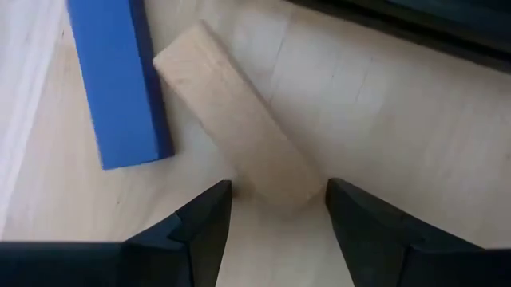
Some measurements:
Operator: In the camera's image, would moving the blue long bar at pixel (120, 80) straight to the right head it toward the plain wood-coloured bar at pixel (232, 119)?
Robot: Yes.
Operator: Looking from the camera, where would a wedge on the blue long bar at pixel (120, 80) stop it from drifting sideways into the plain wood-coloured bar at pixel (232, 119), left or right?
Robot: Right.
